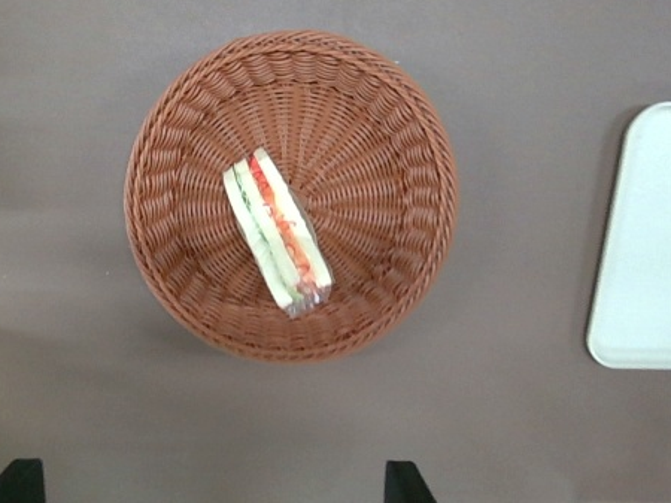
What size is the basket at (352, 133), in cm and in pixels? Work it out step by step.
True span ≈ 29.2 cm
Edges: (125, 196), (457, 196)
Span in pixels = 457 − 125 = 332 px
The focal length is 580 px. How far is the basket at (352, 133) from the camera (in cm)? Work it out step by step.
Distance from the camera = focal length × true span ÷ span in pixels = 580 × 29.2 ÷ 332 = 51.0 cm
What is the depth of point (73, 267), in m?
0.584
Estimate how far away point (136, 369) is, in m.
0.614
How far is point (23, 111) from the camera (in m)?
0.543
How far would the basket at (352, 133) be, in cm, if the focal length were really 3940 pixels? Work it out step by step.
Distance from the camera = focal length × true span ÷ span in pixels = 3940 × 29.2 ÷ 332 = 346.5 cm
